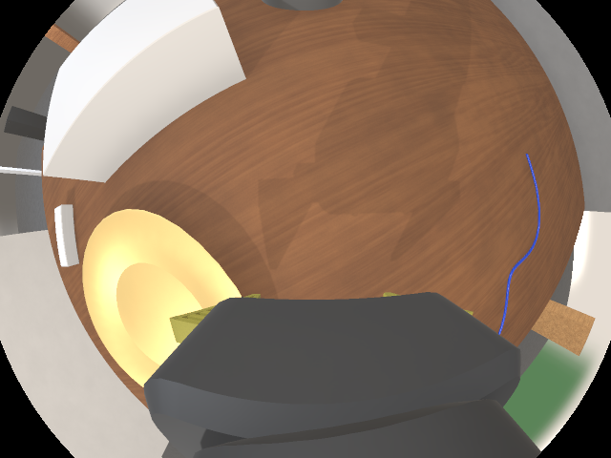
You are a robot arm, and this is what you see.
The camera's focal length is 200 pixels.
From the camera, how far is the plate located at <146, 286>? 124 millimeters
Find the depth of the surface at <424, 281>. 137 millimeters
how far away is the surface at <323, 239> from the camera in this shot 131 millimeters
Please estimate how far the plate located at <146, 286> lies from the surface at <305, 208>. 142 millimeters
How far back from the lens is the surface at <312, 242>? 131 millimeters
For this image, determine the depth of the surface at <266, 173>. 126 millimeters
